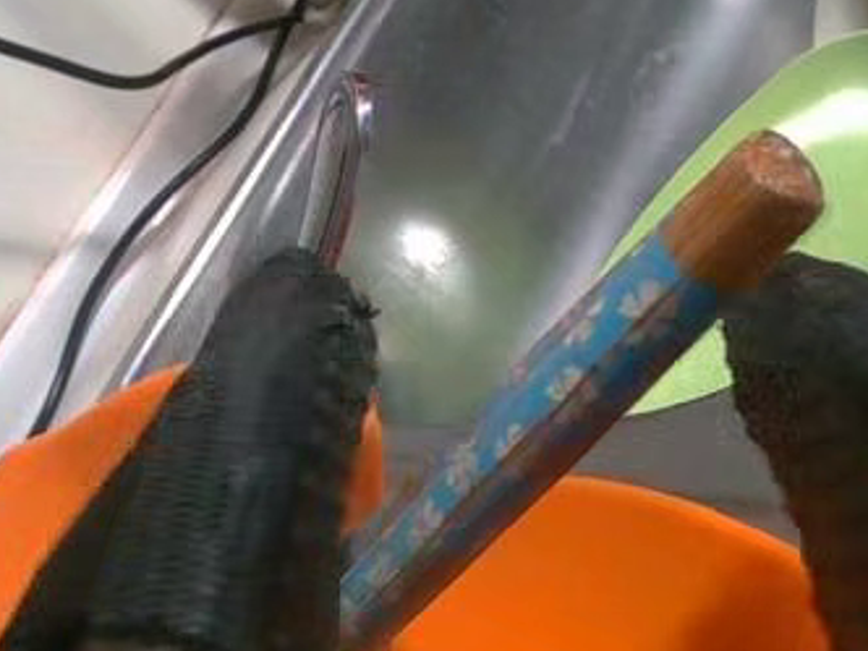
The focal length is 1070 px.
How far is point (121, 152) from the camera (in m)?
0.534
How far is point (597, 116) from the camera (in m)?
0.562
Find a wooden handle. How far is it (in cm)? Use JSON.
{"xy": [754, 207], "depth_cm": 8.8}
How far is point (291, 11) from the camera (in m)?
0.559
